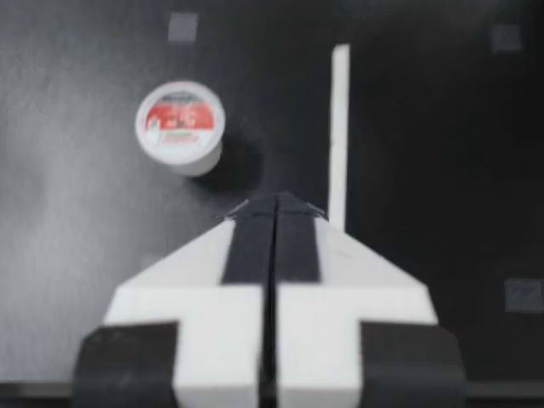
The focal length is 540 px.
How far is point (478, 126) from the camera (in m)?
0.342
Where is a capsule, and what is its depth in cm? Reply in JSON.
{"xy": [180, 126], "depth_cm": 30.6}
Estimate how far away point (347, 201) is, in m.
0.331
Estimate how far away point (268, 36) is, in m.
0.363
